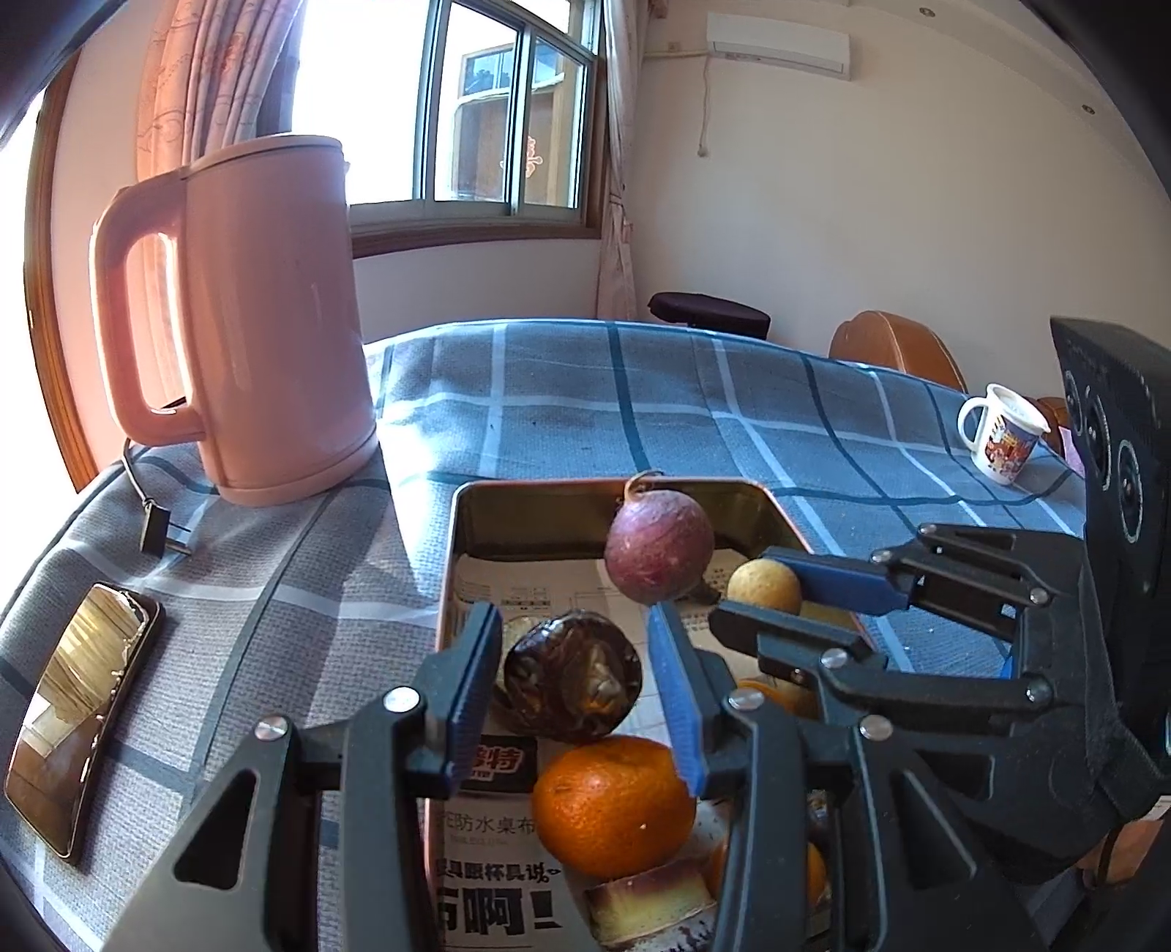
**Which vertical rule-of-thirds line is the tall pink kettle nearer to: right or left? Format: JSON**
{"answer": "left"}

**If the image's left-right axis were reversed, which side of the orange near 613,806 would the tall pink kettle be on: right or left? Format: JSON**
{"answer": "right"}

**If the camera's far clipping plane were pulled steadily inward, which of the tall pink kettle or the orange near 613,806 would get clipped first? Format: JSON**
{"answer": "the tall pink kettle"}

